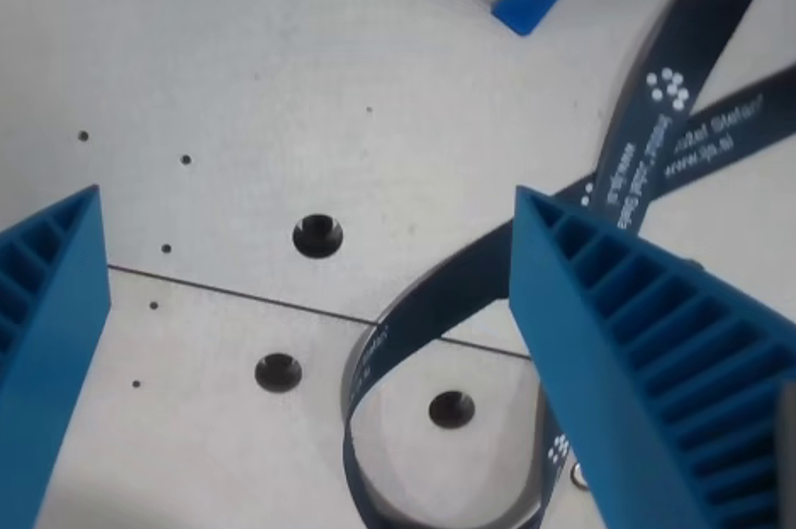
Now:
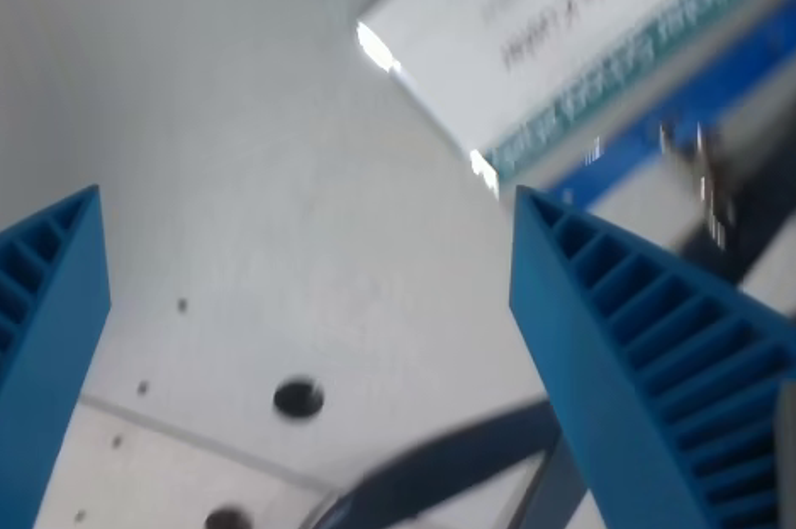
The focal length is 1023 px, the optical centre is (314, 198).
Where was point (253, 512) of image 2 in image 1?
[298, 356]
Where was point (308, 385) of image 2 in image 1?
[324, 225]
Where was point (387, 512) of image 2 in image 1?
[422, 332]
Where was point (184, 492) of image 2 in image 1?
[228, 347]
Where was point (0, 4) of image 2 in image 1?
out of view
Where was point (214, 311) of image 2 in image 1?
[218, 161]
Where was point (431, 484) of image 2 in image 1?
[461, 298]
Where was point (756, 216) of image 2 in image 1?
out of view
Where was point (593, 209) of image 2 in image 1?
out of view
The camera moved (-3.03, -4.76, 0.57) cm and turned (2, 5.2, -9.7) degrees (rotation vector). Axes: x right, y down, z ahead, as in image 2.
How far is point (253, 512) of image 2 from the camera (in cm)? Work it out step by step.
Same point in image 1: (298, 356)
Lens distortion: small
With the camera's turn undone = (298, 356) rotated by (-2, -5.2, 9.7) degrees = (175, 381)
Parallax in y = 381 - 512 = -131 px
Pixels from centre = 381 - 198 = 183 px
Depth = (focal length * move down - pixels from centre * move ahead) / parallax = (1023 * (-4.76) - 183 * 0.57) / (-131) = (-4869.48 - 104.31) / (-131) = -4973.79 / (-131) = 38.0 cm
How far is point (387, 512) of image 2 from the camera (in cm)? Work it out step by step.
Same point in image 1: (422, 332)
Lens distortion: small
With the camera's turn undone = (422, 332) rotated by (-2, -5.2, 9.7) degrees = (302, 376)
Parallax in y = 376 - 512 = -136 px
Pixels from centre = 376 - 198 = 178 px
Depth = (focal length * move down - pixels from centre * move ahead) / parallax = (1023 * (-4.76) - 178 * 0.57) / (-136) = (-4869.48 - 101.46) / (-136) = -4970.94 / (-136) = 36.6 cm
